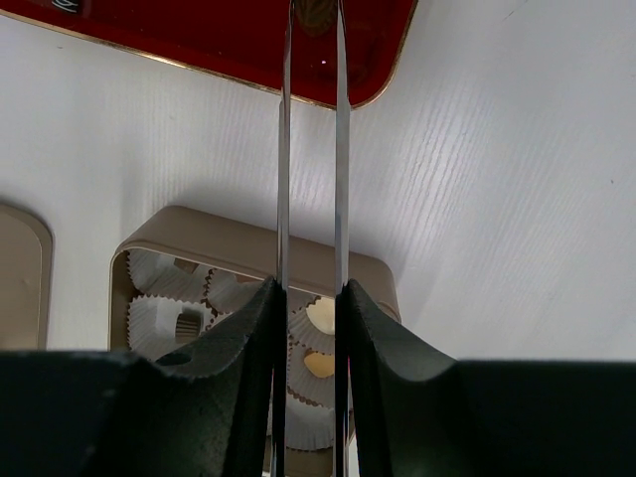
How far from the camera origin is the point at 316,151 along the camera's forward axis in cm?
25.1

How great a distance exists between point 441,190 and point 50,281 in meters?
0.31

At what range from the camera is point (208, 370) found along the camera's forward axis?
0.212 feet

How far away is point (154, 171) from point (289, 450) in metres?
0.25

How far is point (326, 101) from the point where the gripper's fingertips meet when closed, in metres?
0.12

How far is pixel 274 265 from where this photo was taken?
240 mm

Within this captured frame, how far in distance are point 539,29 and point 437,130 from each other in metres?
0.07

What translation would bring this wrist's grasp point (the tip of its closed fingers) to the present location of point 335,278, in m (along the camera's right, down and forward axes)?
(0.012, 0.007, 0.088)

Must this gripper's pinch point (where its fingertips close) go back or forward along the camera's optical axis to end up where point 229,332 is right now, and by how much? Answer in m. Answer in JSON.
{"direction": "back", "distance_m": 0.057}

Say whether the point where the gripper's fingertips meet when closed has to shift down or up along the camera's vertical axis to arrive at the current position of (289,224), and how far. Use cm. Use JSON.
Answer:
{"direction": "up", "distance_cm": 2.8}

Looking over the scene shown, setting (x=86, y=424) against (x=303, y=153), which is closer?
(x=86, y=424)

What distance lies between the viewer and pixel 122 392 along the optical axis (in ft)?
0.11

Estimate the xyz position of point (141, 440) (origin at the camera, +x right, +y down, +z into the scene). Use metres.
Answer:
(-0.018, 0.020, 0.039)

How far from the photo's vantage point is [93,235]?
289 mm

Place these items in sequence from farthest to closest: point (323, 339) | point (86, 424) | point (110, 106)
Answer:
point (323, 339) > point (110, 106) > point (86, 424)

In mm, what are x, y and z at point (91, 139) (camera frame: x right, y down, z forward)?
(-152, -66, 257)

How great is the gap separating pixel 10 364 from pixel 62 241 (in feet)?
1.02

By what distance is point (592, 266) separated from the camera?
27.6 centimetres

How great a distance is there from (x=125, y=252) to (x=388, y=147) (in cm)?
17.8

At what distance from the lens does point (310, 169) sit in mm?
257

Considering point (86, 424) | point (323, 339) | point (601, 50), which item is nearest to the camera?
point (86, 424)

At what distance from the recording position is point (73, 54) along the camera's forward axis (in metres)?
0.23

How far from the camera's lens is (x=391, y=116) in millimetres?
239

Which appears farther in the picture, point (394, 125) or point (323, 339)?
point (323, 339)

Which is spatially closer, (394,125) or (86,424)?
(86,424)

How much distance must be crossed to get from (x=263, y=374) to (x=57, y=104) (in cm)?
25.1

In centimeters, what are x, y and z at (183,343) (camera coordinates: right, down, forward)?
(-10.8, 8.4, 30.8)
